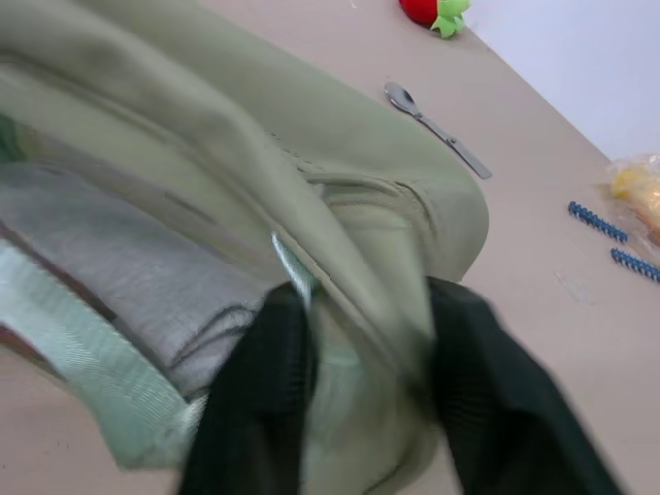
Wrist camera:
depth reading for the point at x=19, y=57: 9.6 cm
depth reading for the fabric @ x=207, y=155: 9.7 cm
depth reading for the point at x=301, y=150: 11.6 cm
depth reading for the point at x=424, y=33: 59.5 cm
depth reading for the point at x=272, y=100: 11.8 cm
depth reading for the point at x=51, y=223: 12.3 cm
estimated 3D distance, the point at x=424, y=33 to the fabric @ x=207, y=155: 60.5 cm
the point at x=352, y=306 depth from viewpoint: 7.5 cm
